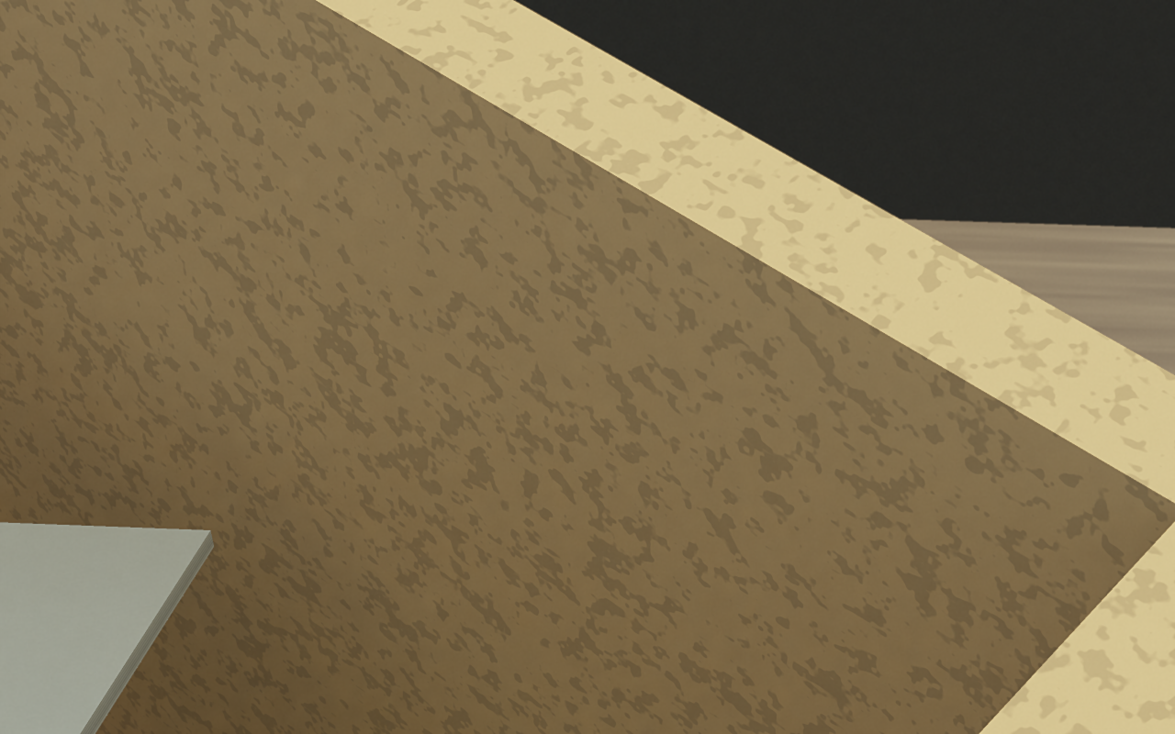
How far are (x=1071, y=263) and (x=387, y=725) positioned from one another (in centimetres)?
23.5

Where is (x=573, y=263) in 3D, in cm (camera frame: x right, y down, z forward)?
(-0.2, -1.1, 36.2)

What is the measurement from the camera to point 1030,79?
3.641 ft

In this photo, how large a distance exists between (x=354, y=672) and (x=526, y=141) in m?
0.120

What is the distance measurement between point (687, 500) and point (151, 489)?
0.363 ft

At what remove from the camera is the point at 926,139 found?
1131 mm

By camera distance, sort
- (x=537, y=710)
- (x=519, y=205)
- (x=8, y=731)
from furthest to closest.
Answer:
(x=537, y=710), (x=8, y=731), (x=519, y=205)

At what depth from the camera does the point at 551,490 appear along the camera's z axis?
0.392 metres

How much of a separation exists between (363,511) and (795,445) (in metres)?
0.086

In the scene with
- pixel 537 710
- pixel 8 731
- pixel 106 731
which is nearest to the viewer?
pixel 8 731

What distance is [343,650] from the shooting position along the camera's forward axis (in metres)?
0.451

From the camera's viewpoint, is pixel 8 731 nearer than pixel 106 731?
Yes

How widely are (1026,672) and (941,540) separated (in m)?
0.017

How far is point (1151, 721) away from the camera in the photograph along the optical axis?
30.3cm

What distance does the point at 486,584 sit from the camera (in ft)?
1.363

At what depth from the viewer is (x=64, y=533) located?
0.430 m

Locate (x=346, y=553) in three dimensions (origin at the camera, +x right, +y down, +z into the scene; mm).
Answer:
(-31, 24, 435)

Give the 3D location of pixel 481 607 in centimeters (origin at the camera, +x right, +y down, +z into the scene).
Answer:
(-1.3, 3.0, 42.0)

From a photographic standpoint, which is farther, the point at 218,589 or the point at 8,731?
the point at 218,589

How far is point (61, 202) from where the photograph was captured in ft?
1.409

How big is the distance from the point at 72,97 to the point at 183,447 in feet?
0.185

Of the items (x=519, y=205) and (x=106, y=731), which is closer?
(x=519, y=205)

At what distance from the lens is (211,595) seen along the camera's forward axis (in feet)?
1.536
